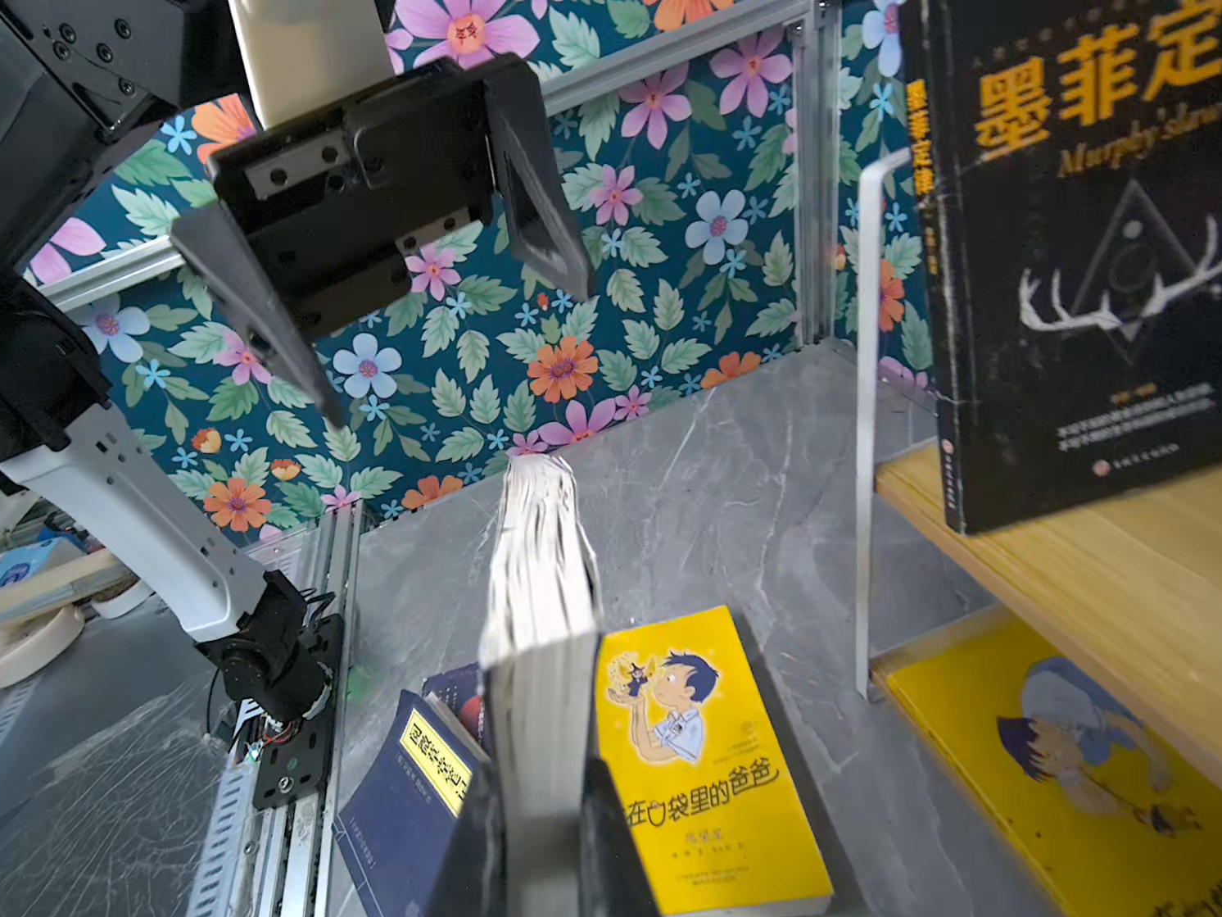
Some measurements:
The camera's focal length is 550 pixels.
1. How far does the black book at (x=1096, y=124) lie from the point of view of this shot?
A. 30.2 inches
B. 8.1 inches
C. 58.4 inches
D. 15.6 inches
B
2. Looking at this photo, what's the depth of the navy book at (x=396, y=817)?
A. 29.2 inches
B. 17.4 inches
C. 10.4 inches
B
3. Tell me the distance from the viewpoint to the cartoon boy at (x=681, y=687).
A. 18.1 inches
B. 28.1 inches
A
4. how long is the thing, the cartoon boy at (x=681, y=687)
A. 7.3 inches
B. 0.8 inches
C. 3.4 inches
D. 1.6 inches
C
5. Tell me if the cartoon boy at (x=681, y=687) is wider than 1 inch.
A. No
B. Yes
B
